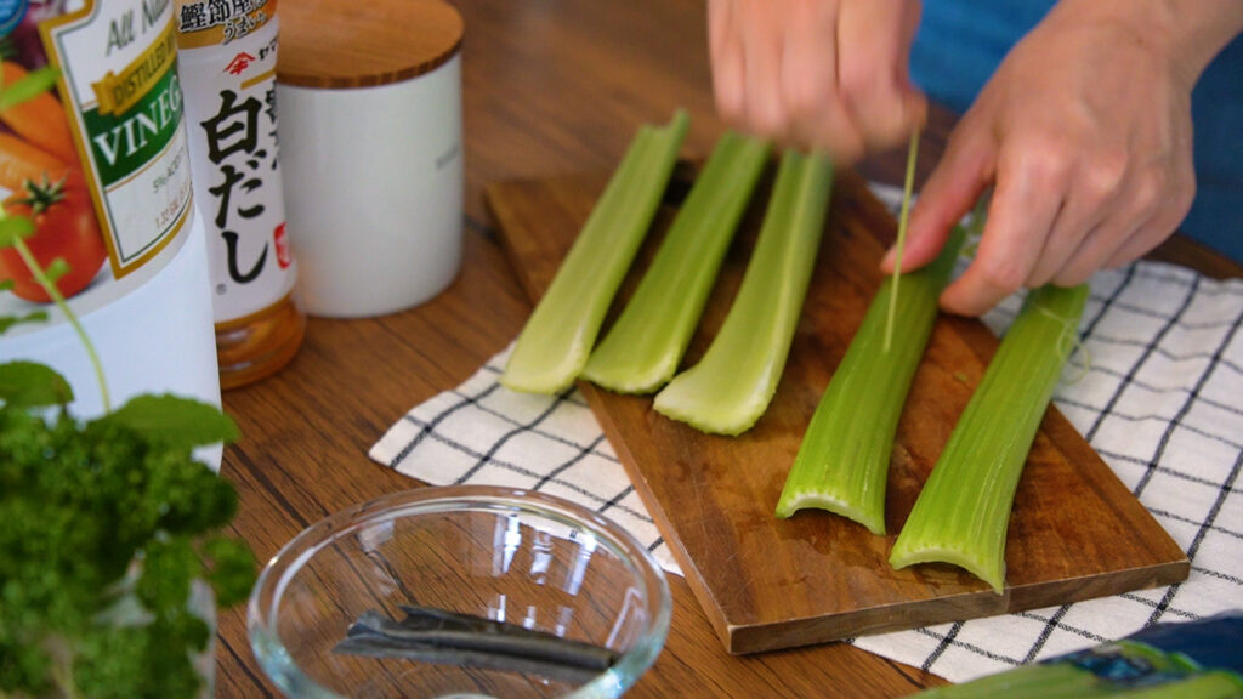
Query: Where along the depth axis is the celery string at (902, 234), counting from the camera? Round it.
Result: 31 in
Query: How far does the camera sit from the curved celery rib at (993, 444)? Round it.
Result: 28 in
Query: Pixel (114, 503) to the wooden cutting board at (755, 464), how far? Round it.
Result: 11 in
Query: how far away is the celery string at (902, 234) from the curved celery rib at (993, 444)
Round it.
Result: 4 in
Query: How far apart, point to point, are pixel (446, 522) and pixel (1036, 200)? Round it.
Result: 11 in
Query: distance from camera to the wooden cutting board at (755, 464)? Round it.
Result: 28 in
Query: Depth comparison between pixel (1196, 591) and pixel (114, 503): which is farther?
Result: pixel (1196, 591)
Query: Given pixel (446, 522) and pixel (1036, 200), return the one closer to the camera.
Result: pixel (446, 522)
